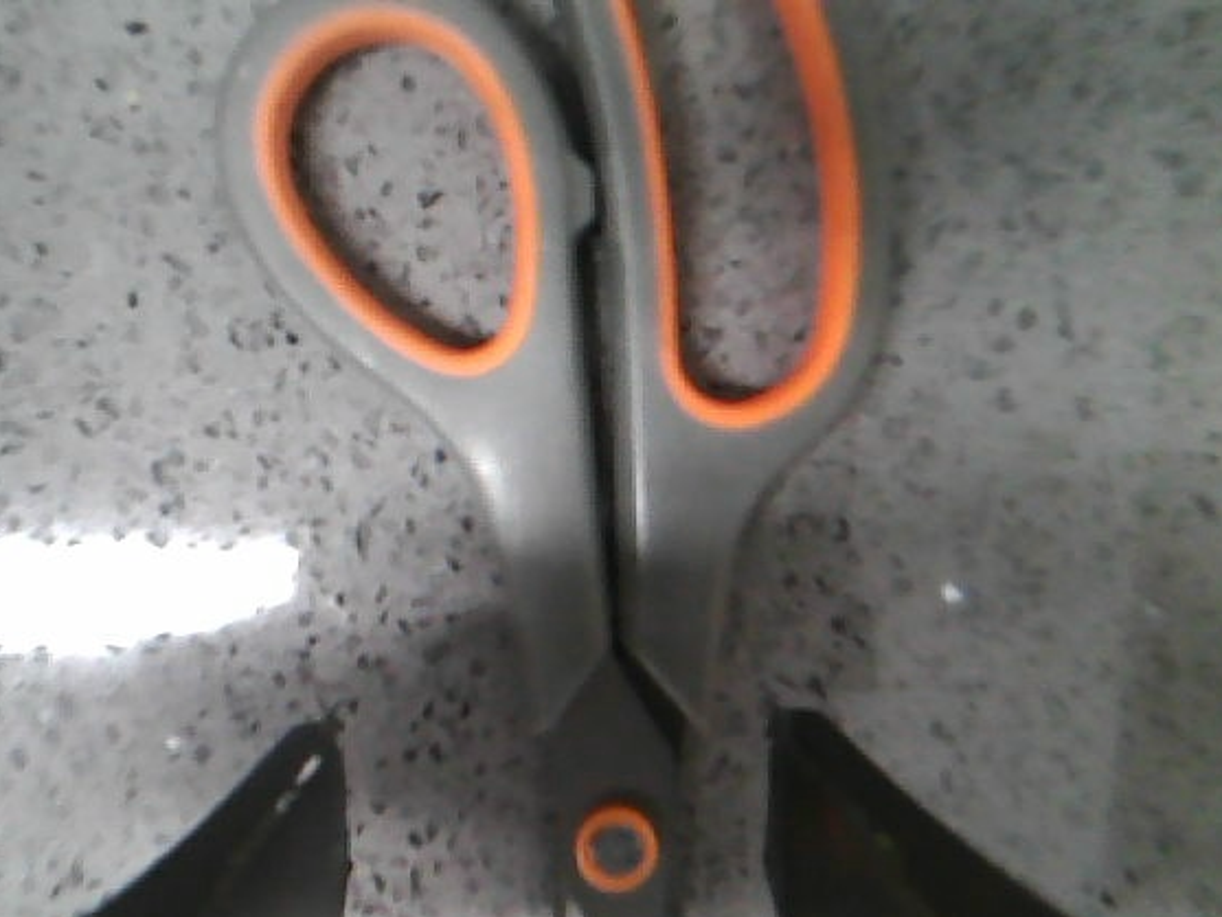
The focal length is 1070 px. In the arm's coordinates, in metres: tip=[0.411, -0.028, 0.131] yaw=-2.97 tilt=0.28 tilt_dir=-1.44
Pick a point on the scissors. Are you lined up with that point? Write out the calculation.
Scissors: pixel (624, 499)
Going straight down, the gripper lands at: (560, 749)
Gap right in the picture ≈ 0.008 m
Gap up in the picture ≈ 0.031 m
Picture right, in the arm's axes = (cos(yaw), sin(yaw)) = (cos(-2.97), sin(-2.97)) = (-0.985, -0.171)
Picture up, in the arm's axes = (-sin(yaw), cos(yaw)) = (0.171, -0.985)
Move = gap right * picture right + gap up * picture up = 0.008 * (-0.985, -0.171) + 0.031 * (0.171, -0.985) = (-0.003, -0.032) m
Goal = tip + move = (0.411, -0.028) + (-0.003, -0.032) = (0.408, -0.060) m
Length of the move = sqrt((-0.003)^2 + (-0.032)^2) = 0.032 m
Lined up (within 0.02 m)? 0.032 >= 0.02, so no
